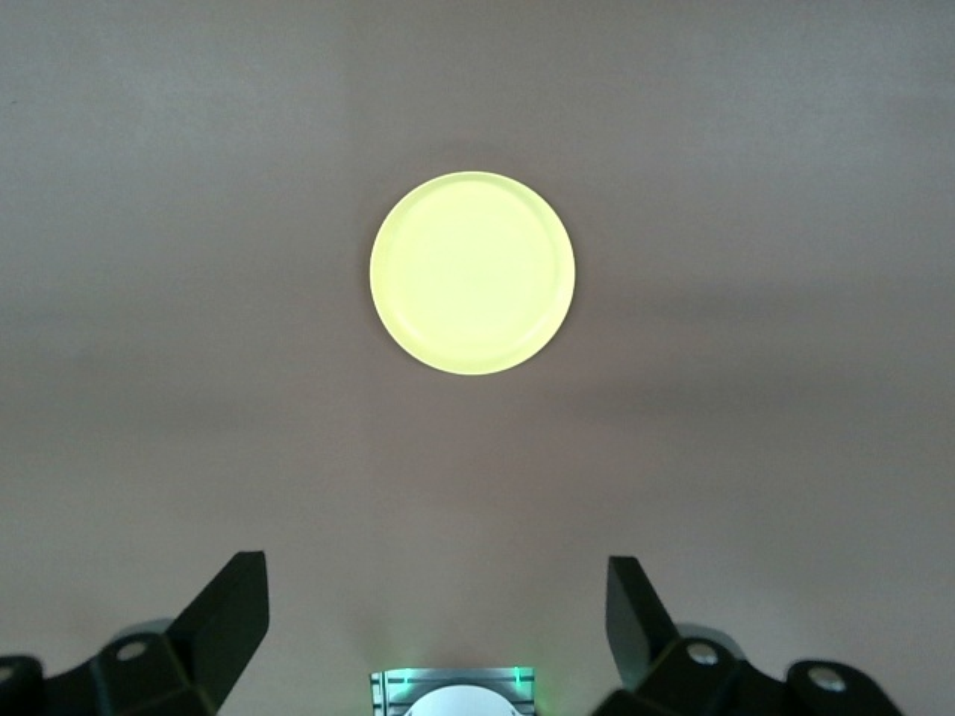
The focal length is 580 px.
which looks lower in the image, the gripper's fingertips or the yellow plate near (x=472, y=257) The gripper's fingertips
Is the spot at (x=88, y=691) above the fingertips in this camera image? No
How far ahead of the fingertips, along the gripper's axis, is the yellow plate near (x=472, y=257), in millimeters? Roughly 384 millimeters
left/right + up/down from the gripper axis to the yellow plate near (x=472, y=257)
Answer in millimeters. 6 millimeters to the right / 111 millimeters up
